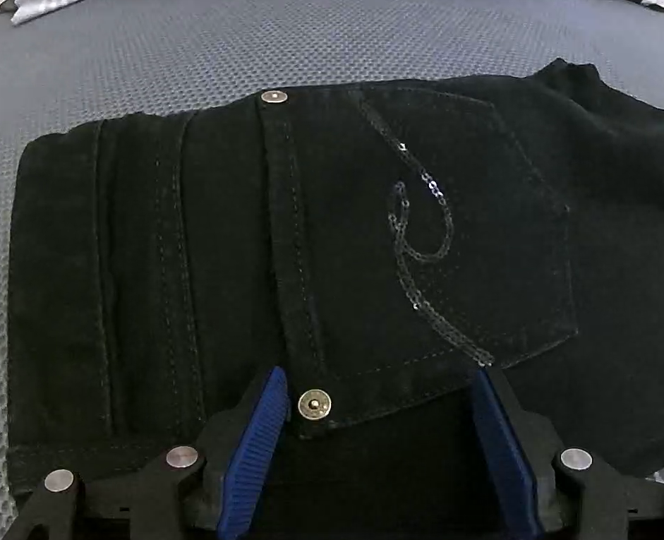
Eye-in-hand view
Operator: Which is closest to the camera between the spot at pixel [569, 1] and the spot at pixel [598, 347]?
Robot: The spot at pixel [598, 347].
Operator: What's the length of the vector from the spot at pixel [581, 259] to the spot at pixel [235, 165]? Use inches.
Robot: 5.4in.
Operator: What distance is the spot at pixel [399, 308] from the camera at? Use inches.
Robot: 5.2in.
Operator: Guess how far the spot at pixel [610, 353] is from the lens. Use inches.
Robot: 5.3in.
